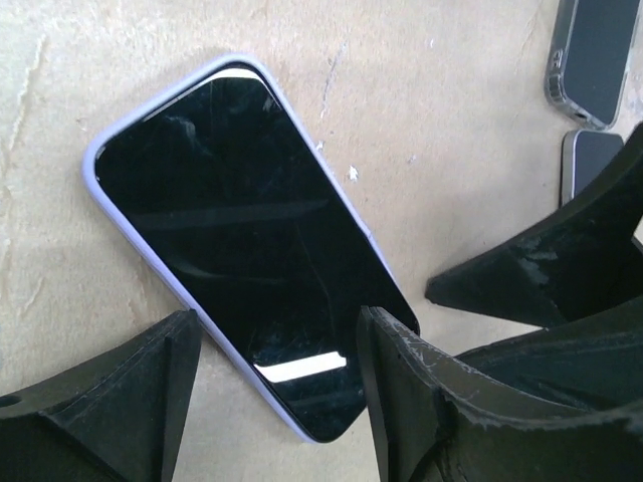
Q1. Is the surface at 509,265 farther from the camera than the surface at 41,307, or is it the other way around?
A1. the surface at 509,265

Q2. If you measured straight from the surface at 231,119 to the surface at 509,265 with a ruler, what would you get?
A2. 14.4cm

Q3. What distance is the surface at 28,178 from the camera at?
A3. 12.7cm

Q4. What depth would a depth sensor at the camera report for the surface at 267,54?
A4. 16.7cm

